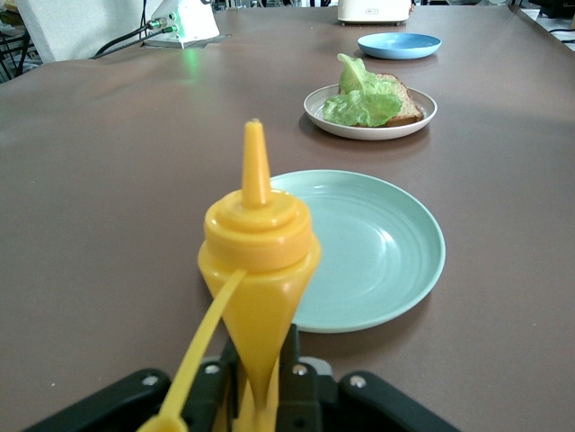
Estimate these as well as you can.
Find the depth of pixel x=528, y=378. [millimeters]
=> 218 millimeters
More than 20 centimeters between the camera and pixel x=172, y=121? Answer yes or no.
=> yes
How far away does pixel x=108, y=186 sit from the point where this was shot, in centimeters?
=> 41.9 centimeters
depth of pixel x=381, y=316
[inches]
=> 8.9 inches
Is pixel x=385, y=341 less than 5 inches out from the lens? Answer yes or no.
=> no
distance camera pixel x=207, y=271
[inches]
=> 4.4 inches
